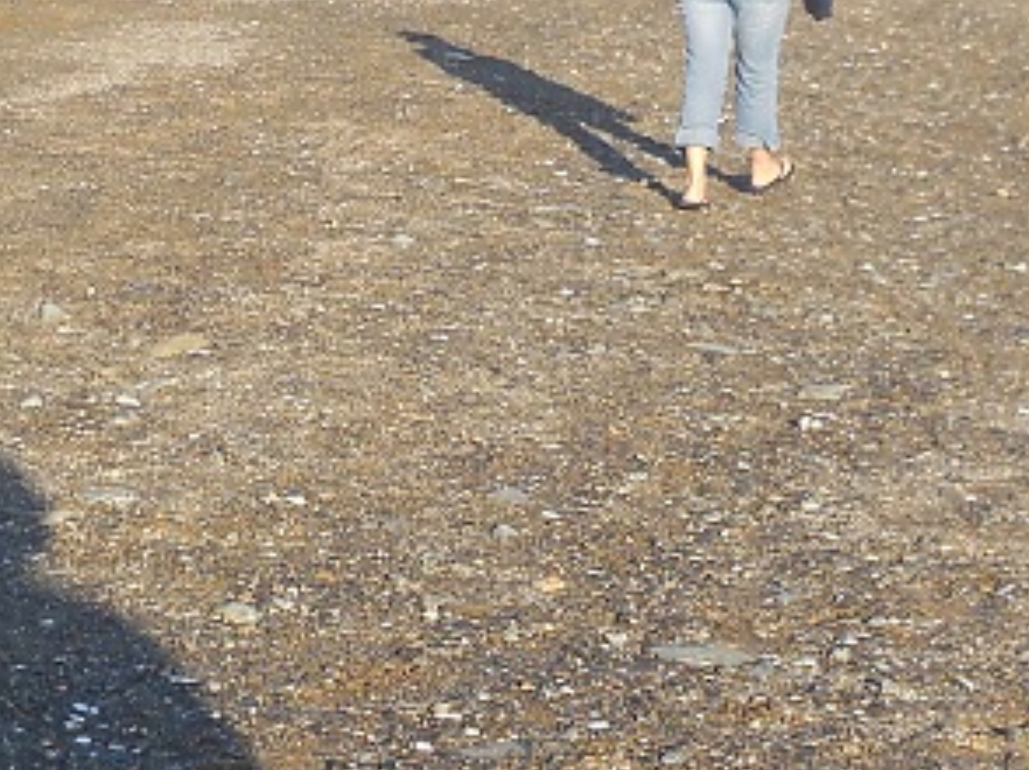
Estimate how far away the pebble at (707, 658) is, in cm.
694.5
